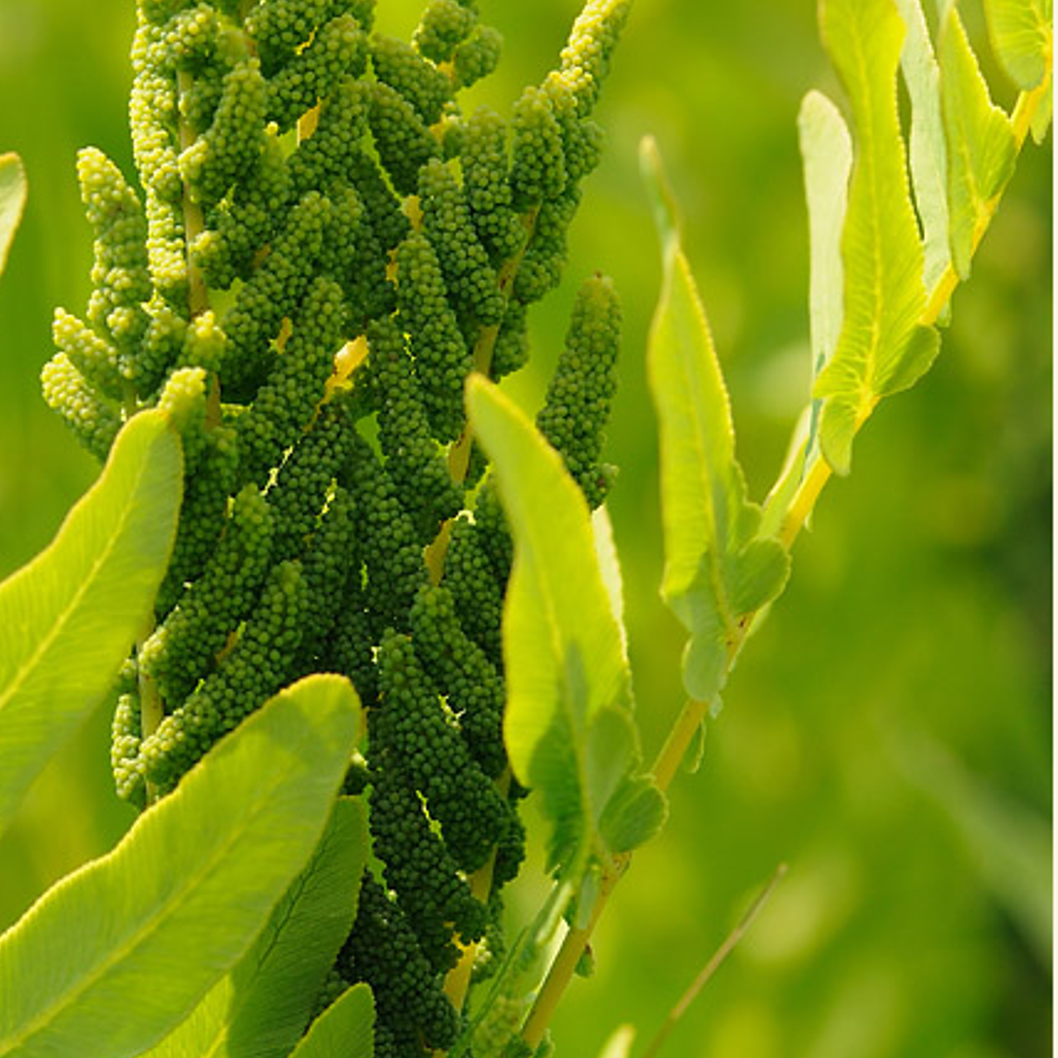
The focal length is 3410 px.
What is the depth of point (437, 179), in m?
0.268
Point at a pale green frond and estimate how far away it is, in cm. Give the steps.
Position in the image: (699, 469)
Edge pixels: (650, 147), (719, 687)
Apparent size = √((719 − 650)² + (687 − 147)²) = 544 px
Actual size ≈ 4.2 cm
Depth = focal length × actual size / apparent size = 3410 × 4.2 / 544 = 26.3 cm
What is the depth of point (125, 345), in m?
0.263
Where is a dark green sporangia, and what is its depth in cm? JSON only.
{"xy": [340, 310], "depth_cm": 26.1}
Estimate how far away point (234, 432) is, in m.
0.260
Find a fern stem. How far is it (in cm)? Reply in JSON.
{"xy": [680, 744], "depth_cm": 27.5}
